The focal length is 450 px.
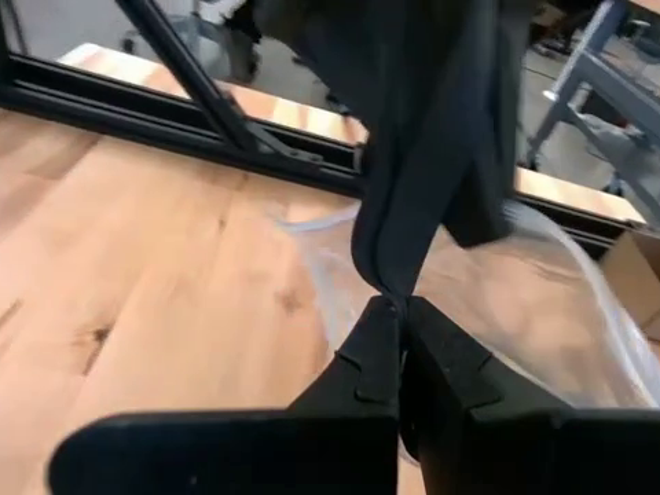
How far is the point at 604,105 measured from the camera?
2182 mm

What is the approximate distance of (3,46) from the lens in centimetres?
39.0

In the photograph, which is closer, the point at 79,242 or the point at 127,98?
the point at 79,242

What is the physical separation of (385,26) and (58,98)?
0.41 metres

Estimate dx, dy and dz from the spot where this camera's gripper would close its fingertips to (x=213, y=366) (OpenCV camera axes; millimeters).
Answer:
(-86, 52, 159)

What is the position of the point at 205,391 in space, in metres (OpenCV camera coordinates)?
(-0.069, 0.080, 0.254)

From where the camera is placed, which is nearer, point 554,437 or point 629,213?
point 554,437

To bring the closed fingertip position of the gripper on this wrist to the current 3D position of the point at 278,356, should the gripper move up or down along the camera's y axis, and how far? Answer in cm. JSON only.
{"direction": "down", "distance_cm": 5.1}

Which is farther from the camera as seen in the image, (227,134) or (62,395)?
(227,134)

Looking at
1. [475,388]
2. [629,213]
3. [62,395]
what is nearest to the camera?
[475,388]

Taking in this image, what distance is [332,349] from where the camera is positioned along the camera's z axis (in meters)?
0.30

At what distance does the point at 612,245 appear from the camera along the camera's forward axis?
1.536 feet

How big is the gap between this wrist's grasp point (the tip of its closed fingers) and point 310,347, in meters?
0.20

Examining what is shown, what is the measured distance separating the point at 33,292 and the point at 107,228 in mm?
69

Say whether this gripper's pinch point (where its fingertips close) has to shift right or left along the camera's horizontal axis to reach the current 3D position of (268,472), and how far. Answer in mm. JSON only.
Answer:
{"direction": "left", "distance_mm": 23}

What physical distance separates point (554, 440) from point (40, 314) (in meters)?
0.29

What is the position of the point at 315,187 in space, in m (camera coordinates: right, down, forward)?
(-0.013, -0.059, 0.438)

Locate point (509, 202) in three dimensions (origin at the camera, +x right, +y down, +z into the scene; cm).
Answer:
(4.5, -1.1, 10.8)

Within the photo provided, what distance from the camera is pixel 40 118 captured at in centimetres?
40.8

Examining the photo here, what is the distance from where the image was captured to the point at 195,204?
1.228 ft

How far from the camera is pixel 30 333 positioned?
25.5 cm

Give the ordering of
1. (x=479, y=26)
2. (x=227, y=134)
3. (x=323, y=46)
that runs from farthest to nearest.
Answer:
(x=227, y=134)
(x=323, y=46)
(x=479, y=26)

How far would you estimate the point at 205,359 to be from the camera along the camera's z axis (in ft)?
0.88

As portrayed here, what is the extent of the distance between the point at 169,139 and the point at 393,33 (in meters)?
0.36

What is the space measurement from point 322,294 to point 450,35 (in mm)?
255

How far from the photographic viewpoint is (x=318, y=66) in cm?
11.9
